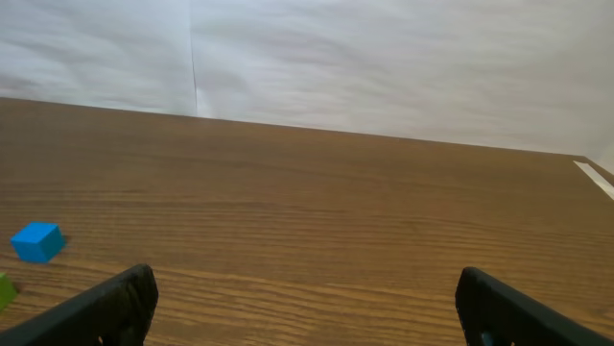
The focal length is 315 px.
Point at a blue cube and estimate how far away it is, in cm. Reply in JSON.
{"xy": [39, 239], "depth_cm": 29.3}
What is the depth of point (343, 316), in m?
0.280
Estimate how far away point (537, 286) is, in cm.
33.2
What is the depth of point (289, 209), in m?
0.408
